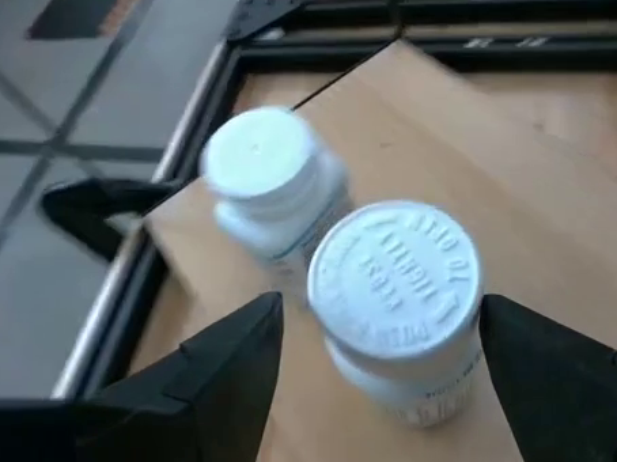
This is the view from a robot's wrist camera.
Guess how far the white medicine bottle seen at x=273, y=173 is from the lens.
=> Maybe 143 millimeters.
Before I do anything, I need to know how wide the white cap seen at x=394, y=271 is.
=> 40 millimeters
Give me the depth of the white cap seen at x=394, y=271.
=> Around 103 millimeters.
